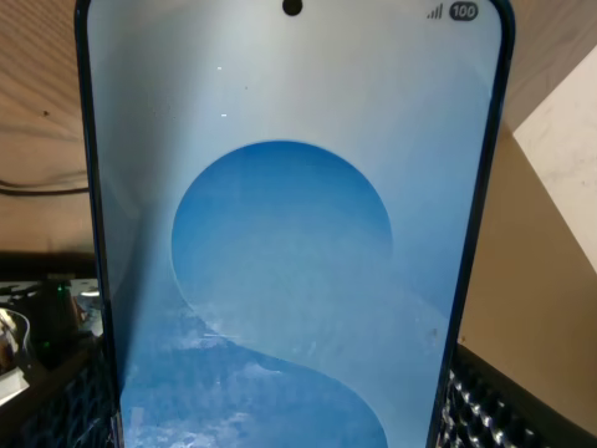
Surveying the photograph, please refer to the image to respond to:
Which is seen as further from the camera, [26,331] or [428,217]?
[26,331]

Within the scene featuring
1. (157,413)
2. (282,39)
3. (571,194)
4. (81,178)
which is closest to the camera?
(282,39)

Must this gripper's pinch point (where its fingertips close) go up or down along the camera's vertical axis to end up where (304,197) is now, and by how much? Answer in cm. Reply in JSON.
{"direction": "up", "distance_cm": 3.9}

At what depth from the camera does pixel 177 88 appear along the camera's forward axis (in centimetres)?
7.2

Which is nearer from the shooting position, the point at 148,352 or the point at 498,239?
the point at 148,352

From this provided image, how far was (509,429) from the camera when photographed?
0.071m

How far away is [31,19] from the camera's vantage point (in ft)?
0.582

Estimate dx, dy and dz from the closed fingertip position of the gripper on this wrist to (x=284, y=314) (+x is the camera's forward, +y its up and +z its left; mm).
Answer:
(-10, 15, -2)

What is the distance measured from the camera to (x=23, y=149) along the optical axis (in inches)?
10.32

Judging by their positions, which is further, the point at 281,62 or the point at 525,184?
the point at 525,184

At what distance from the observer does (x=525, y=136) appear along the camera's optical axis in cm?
88.2

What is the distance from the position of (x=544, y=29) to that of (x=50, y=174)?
1.639 ft

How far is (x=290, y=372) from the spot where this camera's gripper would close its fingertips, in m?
0.007

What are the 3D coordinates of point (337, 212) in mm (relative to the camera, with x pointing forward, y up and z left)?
(80, 2, -8)

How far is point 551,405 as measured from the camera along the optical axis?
2.685 feet

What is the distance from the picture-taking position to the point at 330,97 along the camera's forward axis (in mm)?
73

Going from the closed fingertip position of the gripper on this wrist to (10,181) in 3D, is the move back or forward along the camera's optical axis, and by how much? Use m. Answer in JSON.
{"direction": "forward", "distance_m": 0.196}

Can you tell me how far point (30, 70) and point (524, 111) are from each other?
80.7 centimetres

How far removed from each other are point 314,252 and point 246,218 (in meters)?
0.015

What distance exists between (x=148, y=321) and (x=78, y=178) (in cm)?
29.3

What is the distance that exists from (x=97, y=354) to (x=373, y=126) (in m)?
0.076

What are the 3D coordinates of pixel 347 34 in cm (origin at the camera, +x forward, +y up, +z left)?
(7.0, 3.3, -0.8)

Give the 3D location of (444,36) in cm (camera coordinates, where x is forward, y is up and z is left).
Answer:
(7.1, 3.2, -2.5)

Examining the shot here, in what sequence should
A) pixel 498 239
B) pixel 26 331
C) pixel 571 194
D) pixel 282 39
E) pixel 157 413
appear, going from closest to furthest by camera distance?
1. pixel 282 39
2. pixel 157 413
3. pixel 26 331
4. pixel 571 194
5. pixel 498 239

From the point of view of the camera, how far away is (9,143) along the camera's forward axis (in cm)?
25.1

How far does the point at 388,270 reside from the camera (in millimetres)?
83

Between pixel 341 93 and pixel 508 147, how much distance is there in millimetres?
983
